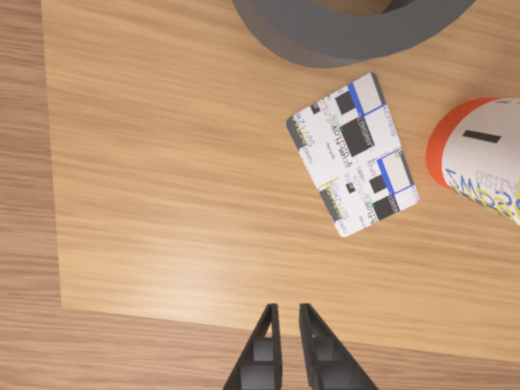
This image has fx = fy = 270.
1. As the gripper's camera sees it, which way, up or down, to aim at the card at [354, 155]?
up
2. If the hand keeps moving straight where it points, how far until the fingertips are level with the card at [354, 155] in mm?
75
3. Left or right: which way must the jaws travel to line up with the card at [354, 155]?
right
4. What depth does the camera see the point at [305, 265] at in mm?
188
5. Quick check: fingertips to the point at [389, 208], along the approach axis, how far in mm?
75
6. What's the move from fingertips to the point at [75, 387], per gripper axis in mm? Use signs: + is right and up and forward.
-164, -148, 66
